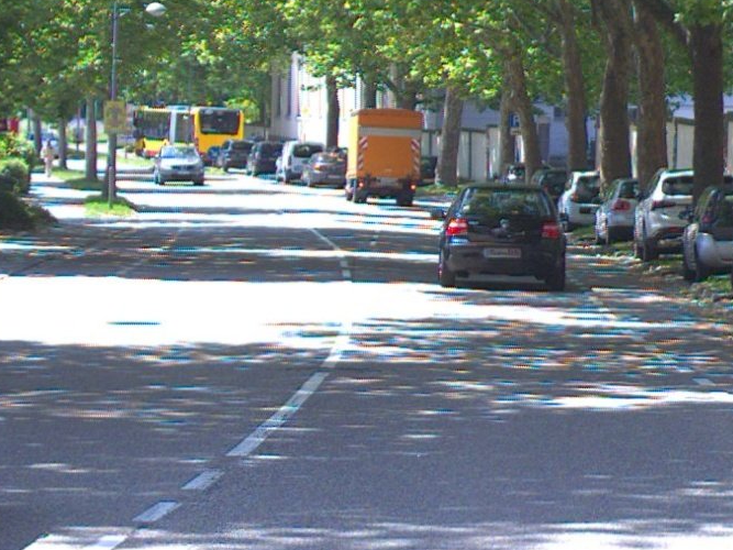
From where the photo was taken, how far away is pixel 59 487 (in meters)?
18.8

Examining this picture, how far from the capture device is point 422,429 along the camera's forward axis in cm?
2324

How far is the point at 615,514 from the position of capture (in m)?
17.6

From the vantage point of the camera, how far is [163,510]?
17600 mm

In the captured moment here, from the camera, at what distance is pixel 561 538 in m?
16.5

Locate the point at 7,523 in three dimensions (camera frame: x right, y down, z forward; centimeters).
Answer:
(-161, 110, 1699)

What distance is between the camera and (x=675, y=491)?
18.9 metres

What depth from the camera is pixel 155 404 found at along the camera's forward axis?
25.5 metres

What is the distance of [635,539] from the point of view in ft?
53.9

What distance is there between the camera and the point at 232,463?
20.3 metres
